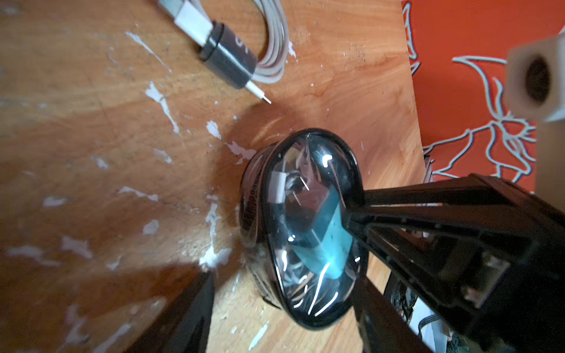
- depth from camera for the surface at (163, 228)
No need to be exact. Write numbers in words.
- eight centimetres
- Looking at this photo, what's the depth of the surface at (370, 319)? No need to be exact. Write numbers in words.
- eight centimetres
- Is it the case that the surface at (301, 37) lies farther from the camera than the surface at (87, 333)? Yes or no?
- yes
